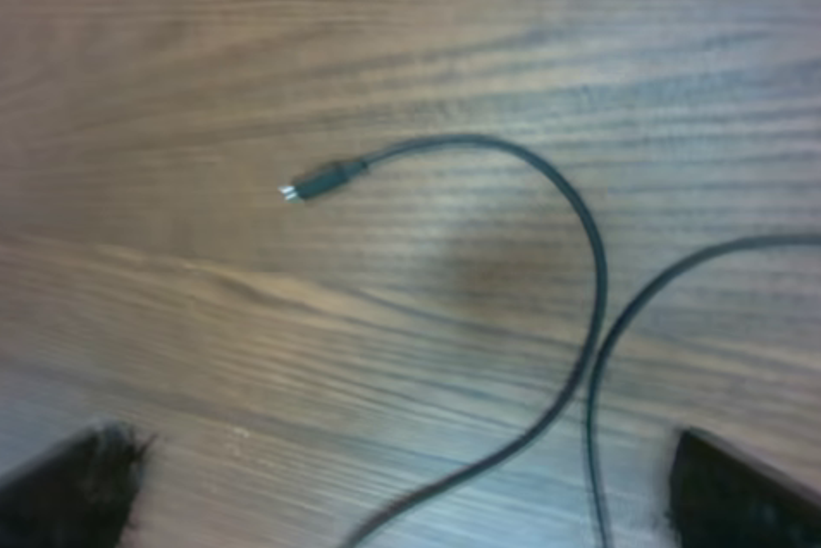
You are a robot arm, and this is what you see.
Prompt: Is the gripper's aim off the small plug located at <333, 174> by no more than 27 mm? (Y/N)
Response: N

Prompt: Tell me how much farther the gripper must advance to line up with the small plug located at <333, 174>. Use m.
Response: That'd be 0.181 m.

